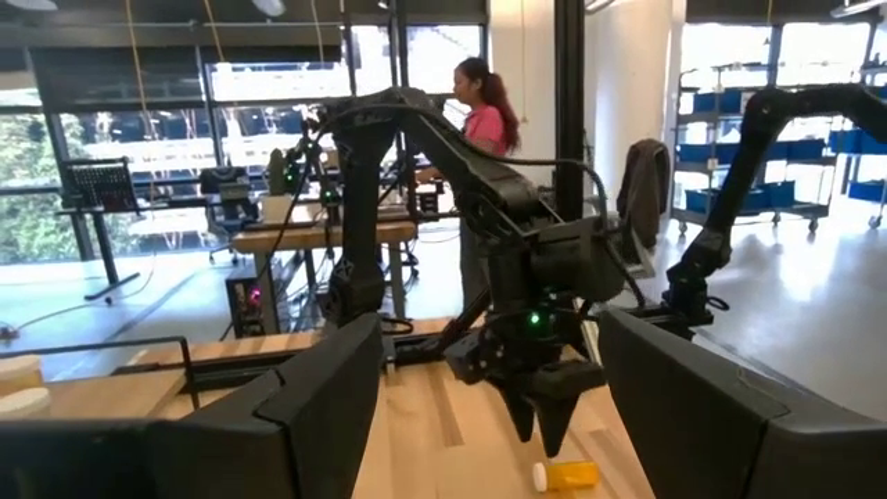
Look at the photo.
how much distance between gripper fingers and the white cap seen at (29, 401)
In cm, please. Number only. 32.7
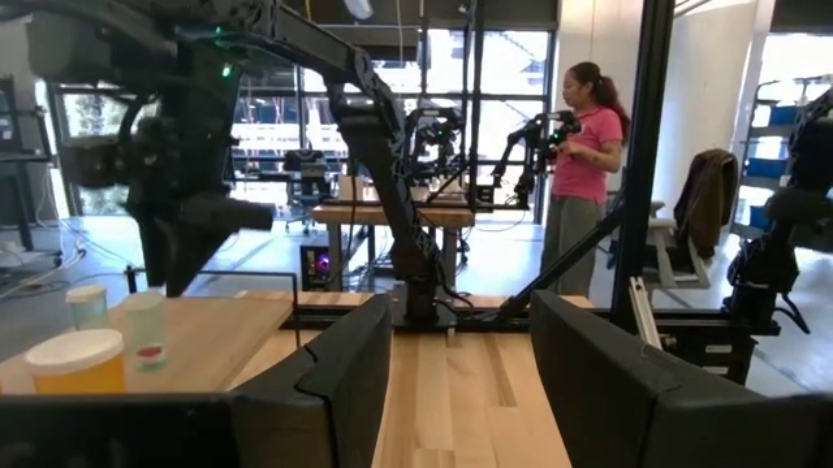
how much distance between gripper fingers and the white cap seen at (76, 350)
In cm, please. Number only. 25.4
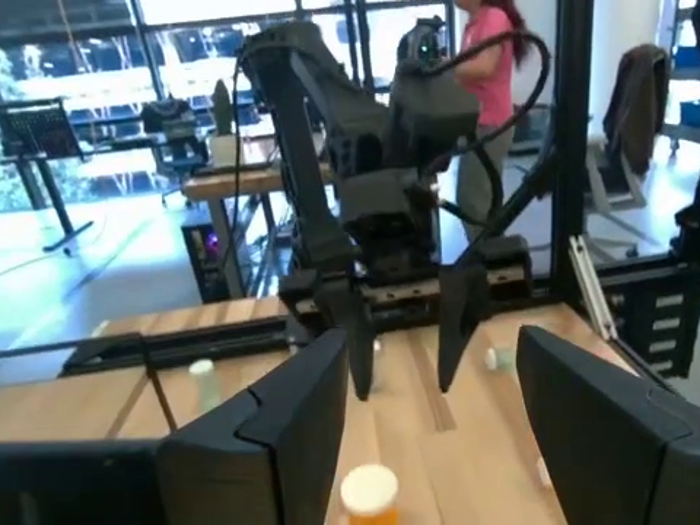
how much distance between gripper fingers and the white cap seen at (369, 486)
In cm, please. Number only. 30.8
